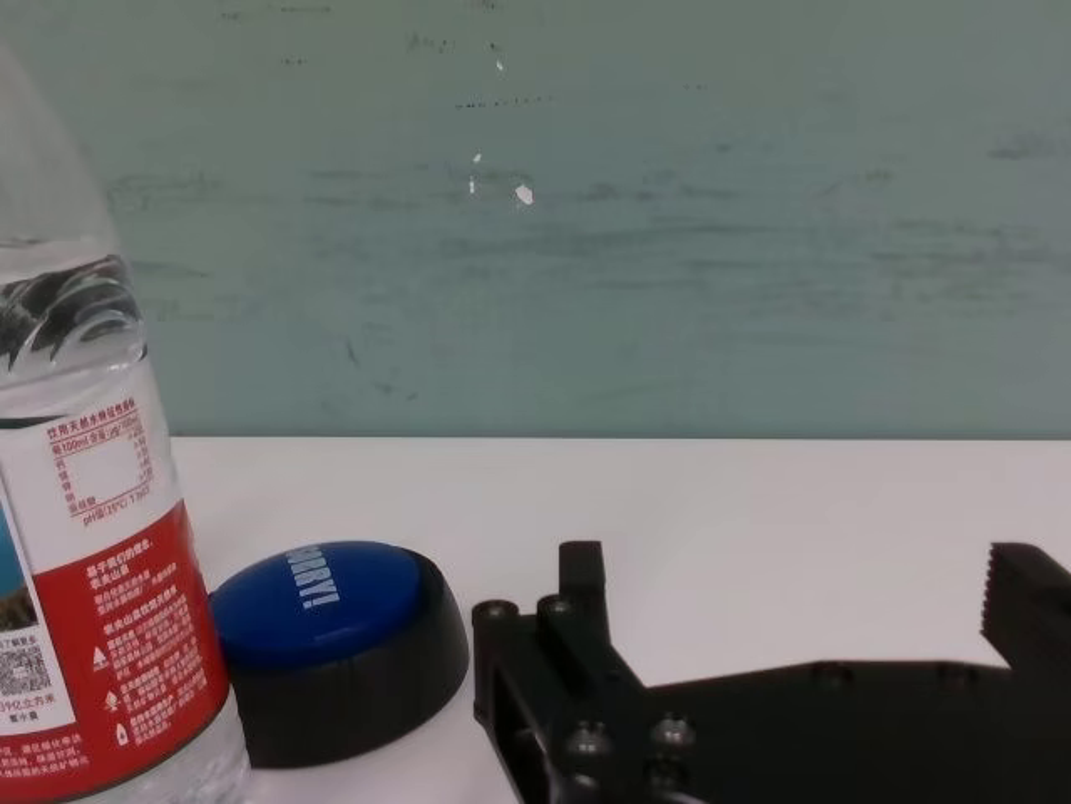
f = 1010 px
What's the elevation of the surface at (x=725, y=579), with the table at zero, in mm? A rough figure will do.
0 millimetres
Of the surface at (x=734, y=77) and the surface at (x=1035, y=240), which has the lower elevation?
The surface at (x=1035, y=240)
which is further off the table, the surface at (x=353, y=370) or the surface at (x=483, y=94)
The surface at (x=483, y=94)
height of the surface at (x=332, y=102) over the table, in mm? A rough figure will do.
172 millimetres
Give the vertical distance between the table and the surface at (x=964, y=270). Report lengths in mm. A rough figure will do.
79 millimetres
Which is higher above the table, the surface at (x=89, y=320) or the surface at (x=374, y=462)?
The surface at (x=89, y=320)
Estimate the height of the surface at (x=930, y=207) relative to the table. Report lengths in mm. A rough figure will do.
107 millimetres
